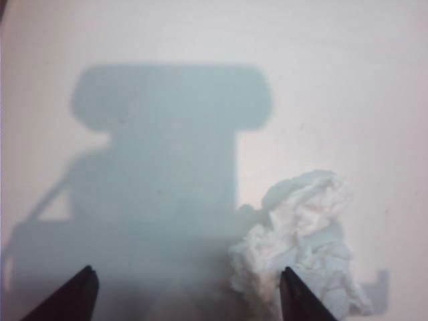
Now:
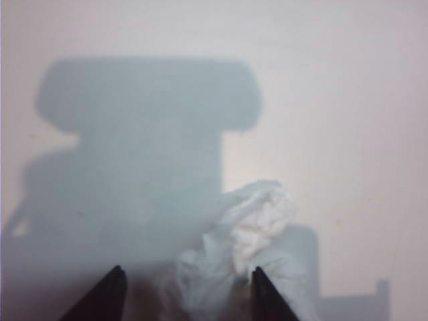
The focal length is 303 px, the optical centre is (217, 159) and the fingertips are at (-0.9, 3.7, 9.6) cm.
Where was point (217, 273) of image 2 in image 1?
[280, 247]
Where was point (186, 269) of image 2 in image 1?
[258, 239]
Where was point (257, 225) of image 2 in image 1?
[320, 205]
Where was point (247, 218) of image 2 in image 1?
[311, 199]
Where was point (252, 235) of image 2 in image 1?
[314, 215]
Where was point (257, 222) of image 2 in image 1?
[320, 203]
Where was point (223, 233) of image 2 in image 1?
[287, 212]
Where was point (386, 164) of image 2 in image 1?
out of view
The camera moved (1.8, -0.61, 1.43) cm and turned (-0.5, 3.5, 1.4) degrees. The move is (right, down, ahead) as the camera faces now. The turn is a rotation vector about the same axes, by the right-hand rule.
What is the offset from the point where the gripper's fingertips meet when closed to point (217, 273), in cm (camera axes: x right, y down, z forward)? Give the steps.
Same point in image 1: (280, 247)
Lens distortion: small
With the camera's turn undone = (280, 247) rotated by (0.5, -3.5, -1.4) degrees = (263, 242)
Shift in x = 263 - 217 = 46 px
Pixels from centre = 263 - 217 = 46 px
Depth = (focal length × move right - pixels from centre × move ahead) / shift = (303 × 1.8 - 46 × 1.43) / 46 = (545.4 - 65.78) / 46 = 479.62 / 46 = 10.4 cm
Right of the camera = (x - centre x) × depth / focal length = (217 - 217) × 10.4 / 303 = 0.0 cm
Down from the camera = (y - centre y) × depth / focal length = (273 - 159) × 10.4 / 303 = 3.9 cm
Offset = (right, down, depth) - fingertips = (0.0, 3.9, 10.4) - (-0.9, 3.7, 9.6) = (0.9, 0.2, 0.8) cm
Would closing now pinch that exact spot? maybe
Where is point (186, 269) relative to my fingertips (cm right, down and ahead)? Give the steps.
Same point in image 1: (258, 239)
Lens distortion: small
With the camera's turn undone = (258, 239) rotated by (0.5, -3.5, -1.4) degrees = (241, 235)
Shift in x = 241 - 186 = 55 px
Pixels from centre = 241 - 217 = 24 px
Depth = (focal length × move right - pixels from centre × move ahead) / shift = (303 × 1.8 - 24 × 1.43) / 55 = (545.4 - 34.32) / 55 = 511.08 / 55 = 9.3 cm
Right of the camera = (x - centre x) × depth / focal length = (186 - 217) × 9.3 / 303 = -1.0 cm
Down from the camera = (y - centre y) × depth / focal length = (269 - 159) × 9.3 / 303 = 3.4 cm
Offset = (right, down, depth) - fingertips = (-1.0, 3.4, 9.3) - (-0.9, 3.7, 9.6) = (-0.1, -0.3, -0.3) cm
Would closing now pinch that exact spot? yes
